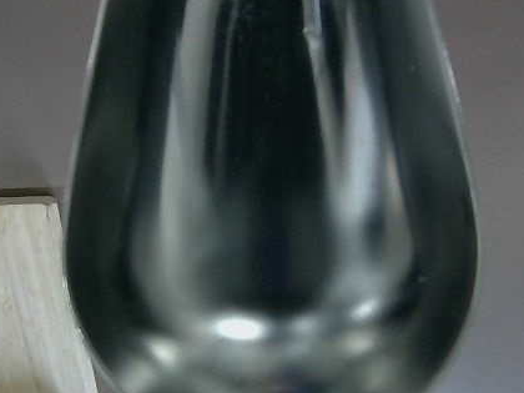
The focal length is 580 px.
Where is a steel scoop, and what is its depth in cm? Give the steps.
Position in the image: (273, 233)
Endpoints: (66, 276), (475, 276)
Size in pixels = 475 - 66 = 409 px
True size ≈ 10.7 cm
Depth = focal length * true size / size in pixels = 580 * 10.7 / 409 = 15.2 cm
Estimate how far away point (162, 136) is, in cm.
15.1
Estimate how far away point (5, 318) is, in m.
0.40
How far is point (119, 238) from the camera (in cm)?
14.9
